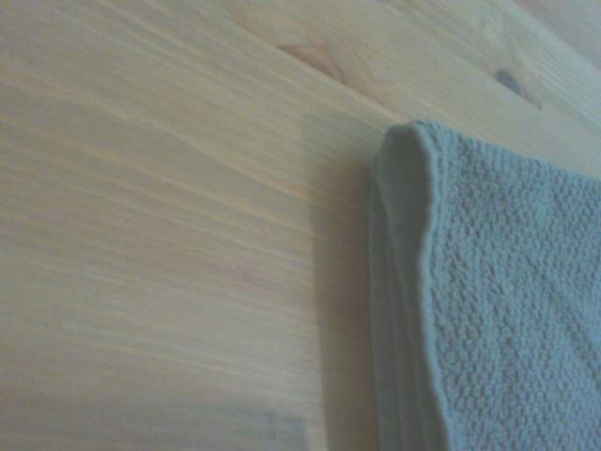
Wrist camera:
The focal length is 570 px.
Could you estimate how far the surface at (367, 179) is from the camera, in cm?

That's 20.8 centimeters.

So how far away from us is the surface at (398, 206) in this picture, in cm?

19.1 centimeters, roughly.

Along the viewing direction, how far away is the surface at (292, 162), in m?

Depth: 0.190 meters.

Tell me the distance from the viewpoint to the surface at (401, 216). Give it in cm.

That's 19.0 centimeters.

